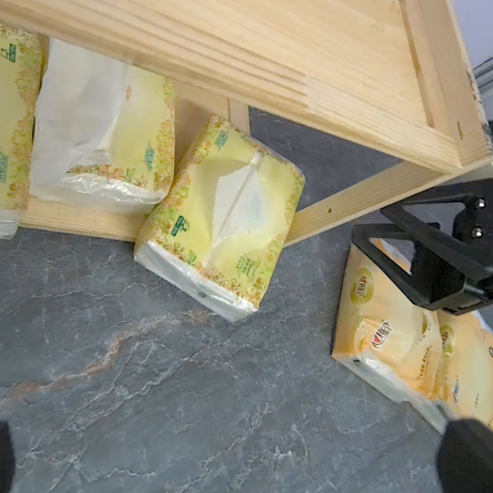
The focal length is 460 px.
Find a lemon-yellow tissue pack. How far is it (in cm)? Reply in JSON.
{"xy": [213, 235], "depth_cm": 33.5}
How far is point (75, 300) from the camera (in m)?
0.33
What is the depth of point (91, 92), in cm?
30.6
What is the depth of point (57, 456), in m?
0.29
